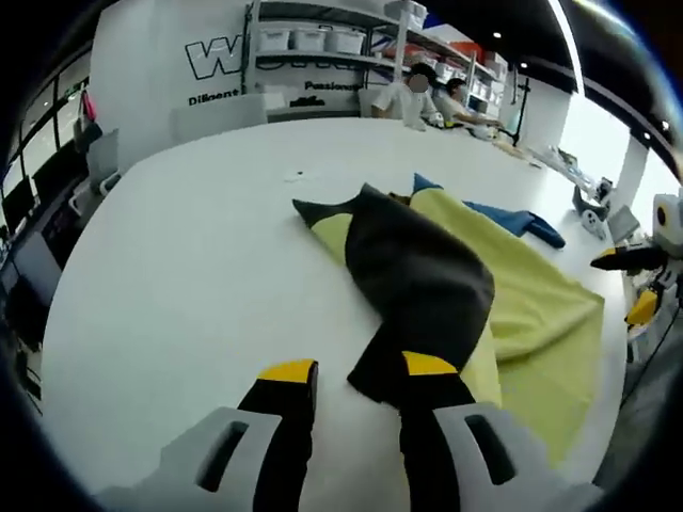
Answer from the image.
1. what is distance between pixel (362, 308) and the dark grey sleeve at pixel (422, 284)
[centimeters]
The 3D distance between pixel (362, 308) and the dark grey sleeve at pixel (422, 284) comes to 5.3 cm.
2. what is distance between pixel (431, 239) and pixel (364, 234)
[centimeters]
The 3D distance between pixel (431, 239) and pixel (364, 234) comes to 5.5 cm.
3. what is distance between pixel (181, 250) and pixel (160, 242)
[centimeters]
The 3D distance between pixel (181, 250) and pixel (160, 242) comes to 4.7 cm.
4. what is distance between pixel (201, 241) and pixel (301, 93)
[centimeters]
The 3D distance between pixel (201, 241) and pixel (301, 93) comes to 262.9 cm.
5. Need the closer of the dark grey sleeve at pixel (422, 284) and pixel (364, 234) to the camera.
Of pixel (364, 234) and the dark grey sleeve at pixel (422, 284), the one nearer the lens is the dark grey sleeve at pixel (422, 284).
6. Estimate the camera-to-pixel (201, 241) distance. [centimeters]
From the viewpoint of this photo, pixel (201, 241) is 21.1 cm away.
